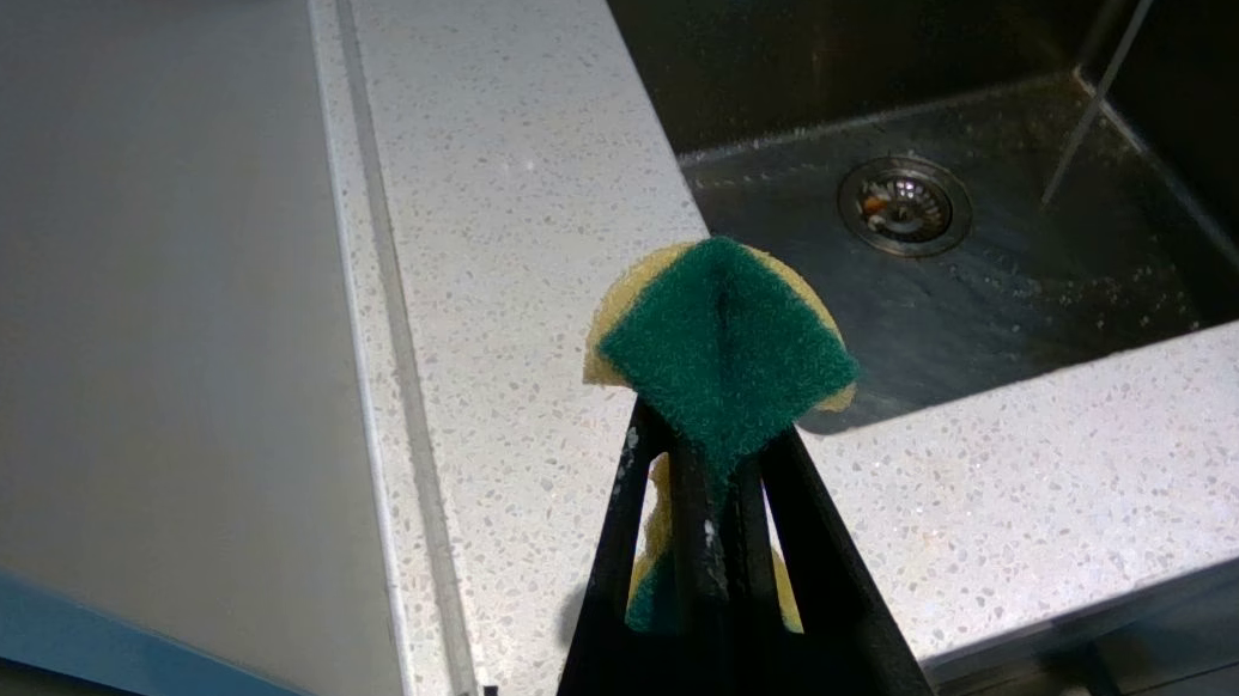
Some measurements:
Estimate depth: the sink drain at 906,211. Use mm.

698 mm

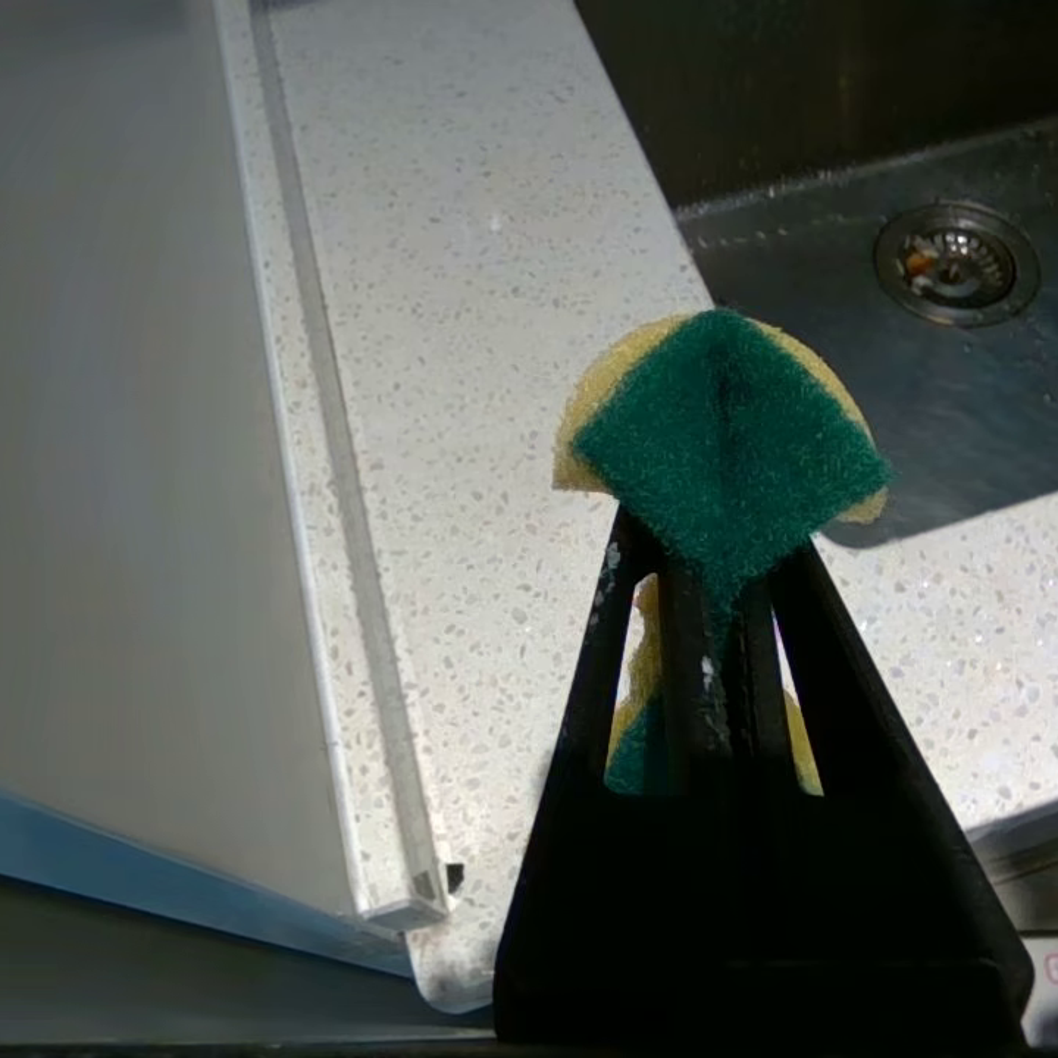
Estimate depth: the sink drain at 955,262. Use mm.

699 mm

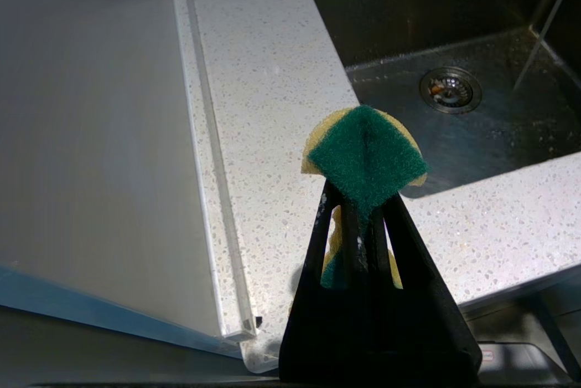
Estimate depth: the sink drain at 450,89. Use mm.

698 mm

